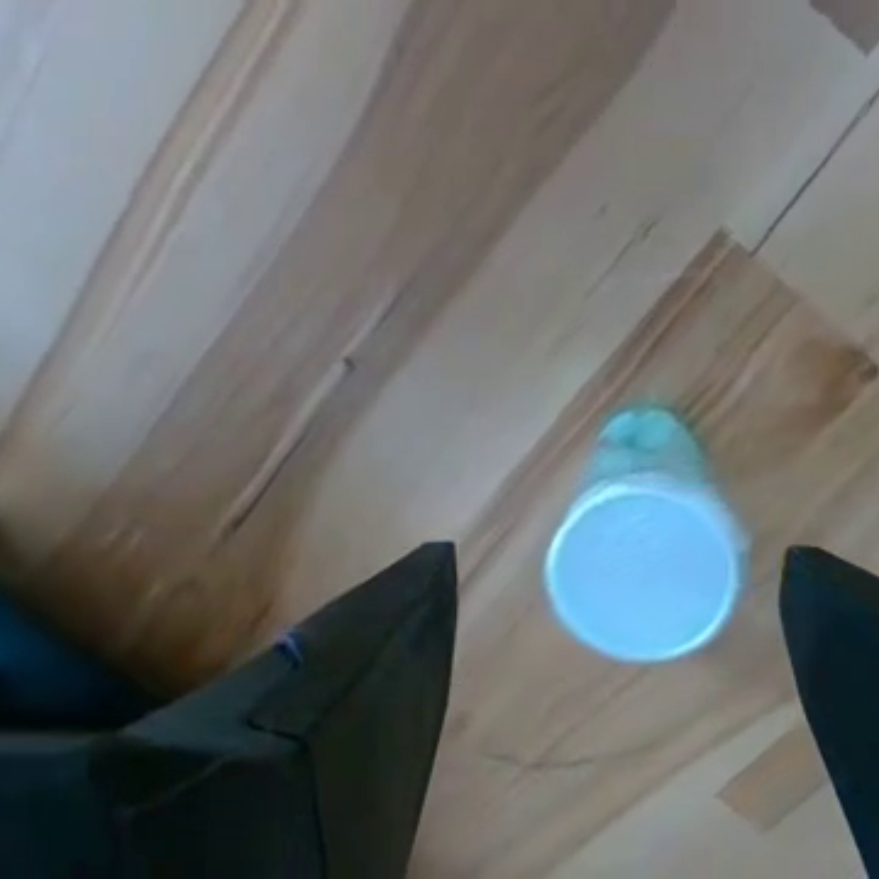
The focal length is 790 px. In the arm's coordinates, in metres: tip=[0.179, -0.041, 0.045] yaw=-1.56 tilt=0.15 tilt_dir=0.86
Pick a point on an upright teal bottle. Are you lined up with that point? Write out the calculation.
Upright teal bottle: at (645, 567)
Going straight down, the gripper lands at: (635, 579)
Error right in the image ≈ 0.001 m
Error up in the image ≈ 0.002 m
Image right, in the arm's axes = (cos(yaw), sin(yaw)) = (cos(-1.56), sin(-1.56)) = (0.011, -1.000)
Image up, in the arm's axes = (-sin(yaw), cos(yaw)) = (1.000, 0.011)
Move = error right · image right + error up · image up = 0.001 · (0.011, -1.000) + 0.002 · (1.000, 0.011) = (0.002, -0.001) m
Target = tip + move = (0.179, -0.041) + (0.002, -0.001) = (0.181, -0.042) m
Length of the move = √(0.002² + (-0.001)²) = 0.002 m
Lined up (within 0.02 m)? 0.002 < 0.02, so yes
